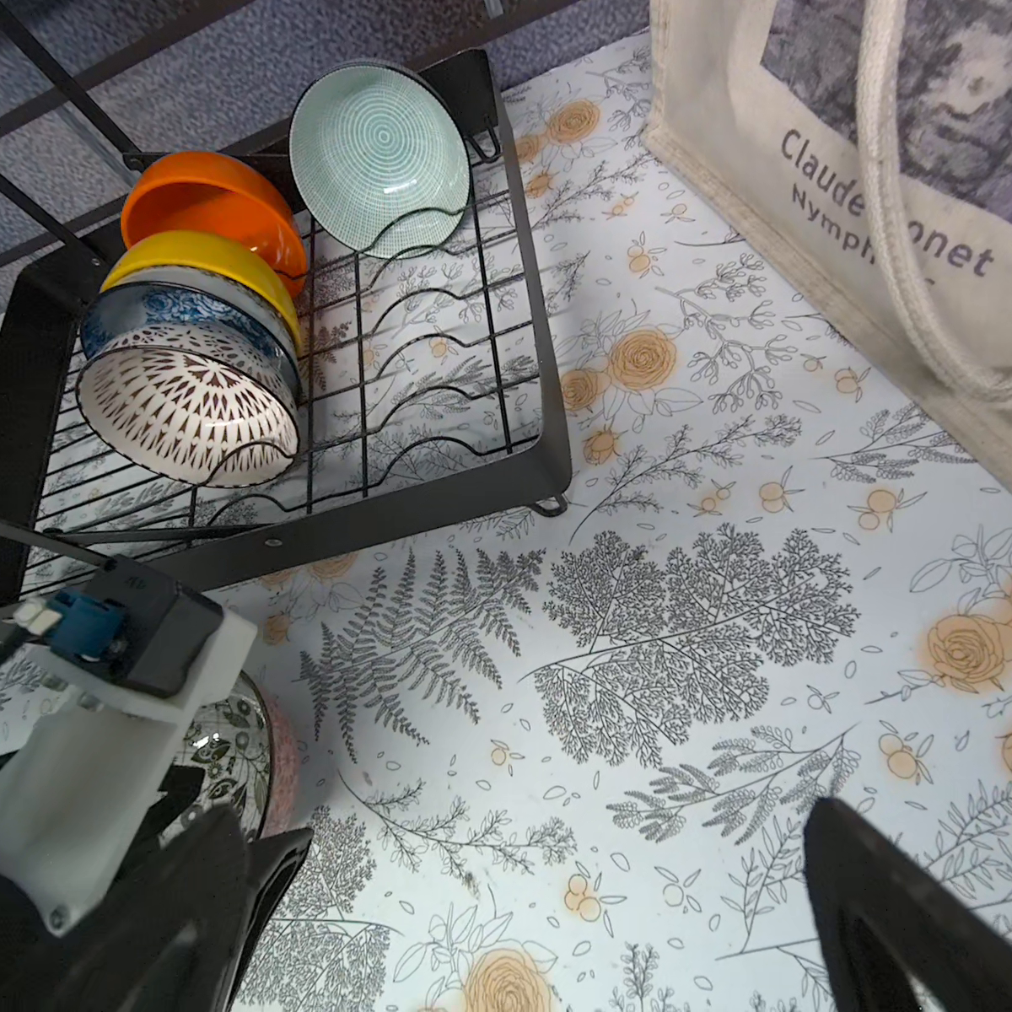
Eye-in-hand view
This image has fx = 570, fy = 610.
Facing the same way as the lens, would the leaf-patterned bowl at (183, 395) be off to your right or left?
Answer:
Left.
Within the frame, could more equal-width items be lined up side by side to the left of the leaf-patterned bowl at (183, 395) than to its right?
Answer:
No.
